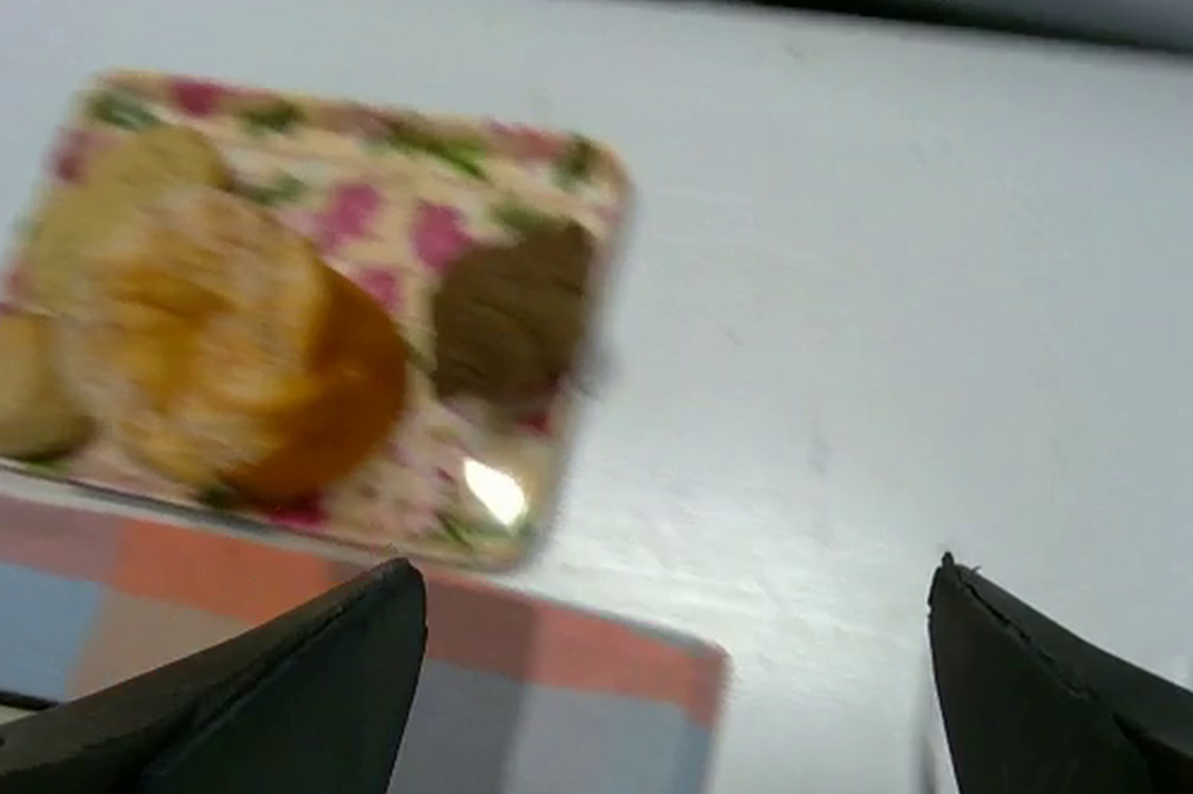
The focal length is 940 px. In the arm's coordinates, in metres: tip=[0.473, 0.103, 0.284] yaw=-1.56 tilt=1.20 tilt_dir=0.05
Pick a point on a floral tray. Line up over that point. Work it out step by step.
Floral tray: pixel (393, 190)
Where the gripper would land: (749, 707)
Offset right in the picture ≈ -0.179 m
Offset up in the picture ≈ 0.250 m
Picture right, in the arm's axes = (cos(yaw), sin(yaw)) = (cos(-1.56), sin(-1.56)) = (0.011, -1.000)
Picture up, in the arm's axes = (-sin(yaw), cos(yaw)) = (1.000, 0.011)
Move = offset right × picture right + offset up × picture up = -0.179 × (0.011, -1.000) + 0.250 × (1.000, 0.011) = (0.248, 0.182) m
Target = tip + move = (0.473, 0.103) + (0.248, 0.182) = (0.721, 0.285) m
Distance to move = √(0.248² + 0.182²) = 0.308 m
Lined up before the move (within 0.02 m)? 0.308 ≥ 0.02, so no
